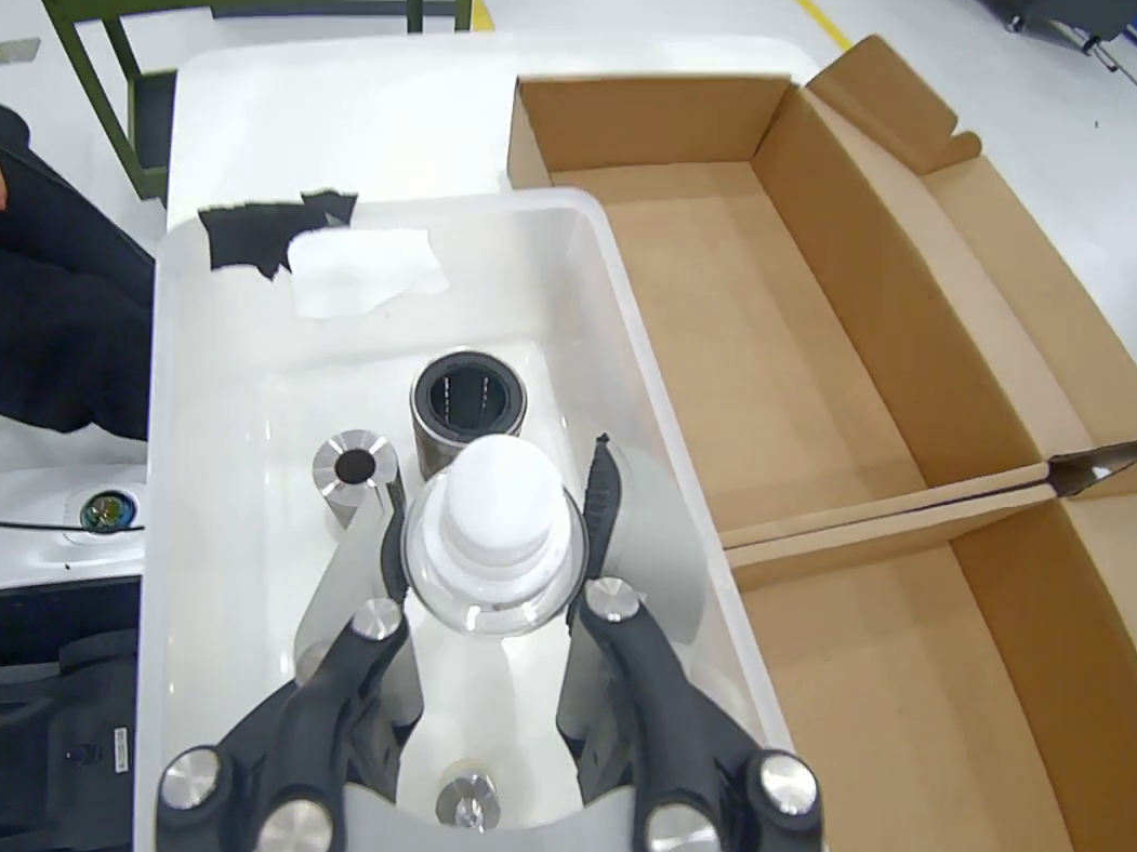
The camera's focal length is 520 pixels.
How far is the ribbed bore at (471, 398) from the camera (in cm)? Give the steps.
Actual size ≈ 5.1 cm
Edge pixels: (413, 427), (517, 376)
Apparent size = √((517 - 413)² + (427 - 376)²) = 116 px
Depth = focal length × actual size / apparent size = 520 × 5.1 / 116 = 22.9 cm
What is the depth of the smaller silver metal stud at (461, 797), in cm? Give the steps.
Actual size ≈ 2.3 cm
Edge pixels: (440, 793), (499, 805)
Apparent size = √((499 - 440)² + (805 - 793)²) = 60 px
Depth = focal length × actual size / apparent size = 520 × 2.3 / 60 = 19.9 cm
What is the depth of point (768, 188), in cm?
39.6
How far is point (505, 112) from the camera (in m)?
0.41
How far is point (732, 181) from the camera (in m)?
0.40
